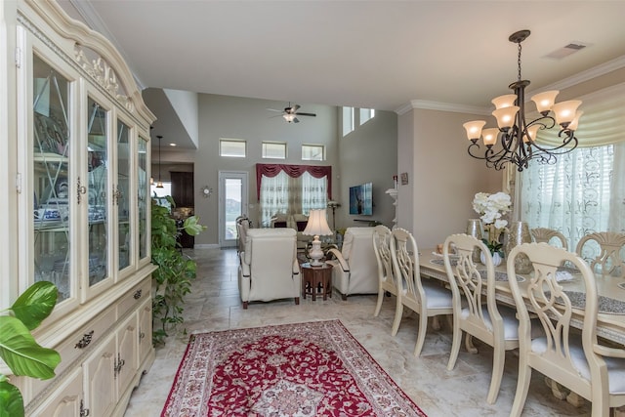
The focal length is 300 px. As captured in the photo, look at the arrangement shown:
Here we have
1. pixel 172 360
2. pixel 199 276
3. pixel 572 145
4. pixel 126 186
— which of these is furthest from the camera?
pixel 199 276

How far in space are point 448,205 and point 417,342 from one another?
257cm

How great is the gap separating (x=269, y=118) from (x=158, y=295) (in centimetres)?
749

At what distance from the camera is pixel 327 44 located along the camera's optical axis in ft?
8.73

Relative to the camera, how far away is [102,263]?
1.59 m

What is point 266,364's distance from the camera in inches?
93.0

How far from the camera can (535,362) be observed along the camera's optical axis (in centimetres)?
168

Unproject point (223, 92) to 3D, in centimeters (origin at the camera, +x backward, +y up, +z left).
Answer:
(-387, 151, 116)

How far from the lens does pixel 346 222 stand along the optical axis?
29.7ft

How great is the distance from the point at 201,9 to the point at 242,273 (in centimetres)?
267

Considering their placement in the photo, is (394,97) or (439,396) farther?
(394,97)

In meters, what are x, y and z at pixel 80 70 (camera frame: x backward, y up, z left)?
(-1.31, 0.60, 1.01)

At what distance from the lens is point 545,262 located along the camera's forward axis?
1508 mm

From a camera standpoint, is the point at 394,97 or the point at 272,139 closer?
the point at 394,97

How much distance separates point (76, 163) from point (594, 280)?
91.5 inches

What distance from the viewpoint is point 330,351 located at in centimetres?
257

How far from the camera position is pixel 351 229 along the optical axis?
4.00 meters

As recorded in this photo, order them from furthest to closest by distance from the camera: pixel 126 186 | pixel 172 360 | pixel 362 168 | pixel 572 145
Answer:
pixel 362 168
pixel 572 145
pixel 172 360
pixel 126 186

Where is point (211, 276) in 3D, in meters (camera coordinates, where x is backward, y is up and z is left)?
(-5.34, -1.22, 1.81)

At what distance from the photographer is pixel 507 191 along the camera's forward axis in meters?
4.24

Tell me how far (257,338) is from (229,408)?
0.97 metres

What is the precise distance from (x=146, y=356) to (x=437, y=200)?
4.03m
